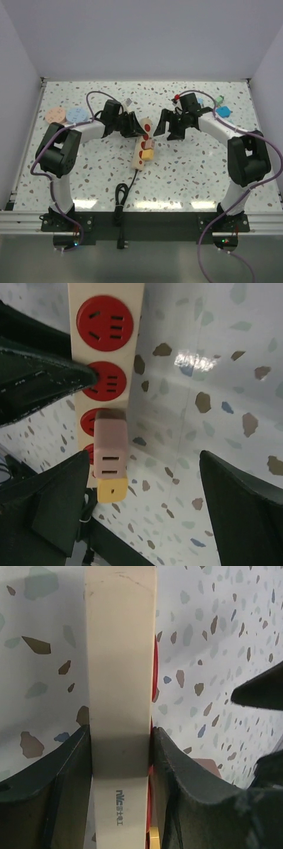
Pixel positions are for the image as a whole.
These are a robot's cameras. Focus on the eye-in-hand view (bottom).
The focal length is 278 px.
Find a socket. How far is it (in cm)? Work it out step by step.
Pixel: (120, 654)
Edges: (89, 707), (151, 707)
Span in the image = 151 - 89 = 62 px
Actual span ≈ 2.7 cm
Distance = focal length × actual span / span in the image = 278 × 2.7 / 62 = 12.1 cm
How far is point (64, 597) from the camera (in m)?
0.158
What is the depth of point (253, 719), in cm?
44.8
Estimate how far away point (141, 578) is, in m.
0.105
